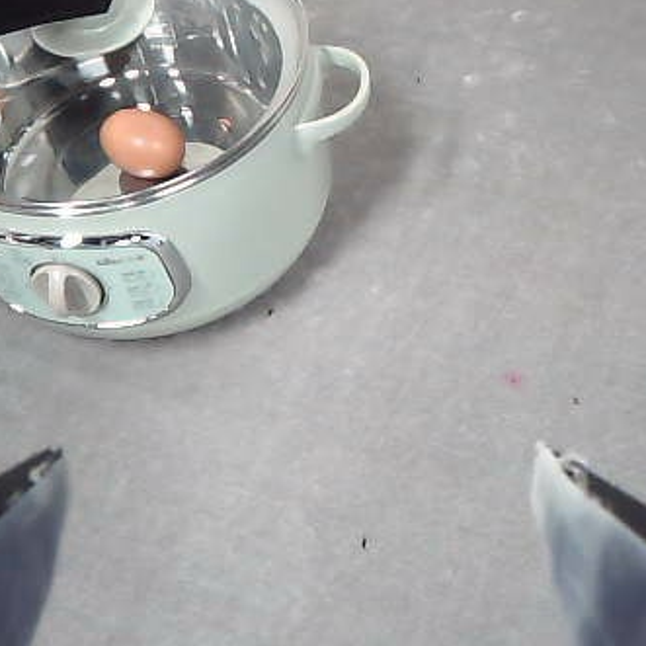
Would packing the egg near (x=143, y=143) away shrink the tally of items right of the gripper in the camera's view?
A. yes
B. no
B. no
If you push the egg near (x=143, y=143) sideways from its right side, as seen from the camera, does it move toward the gripper or away from the gripper?
A. away from the gripper
B. toward the gripper
A. away from the gripper
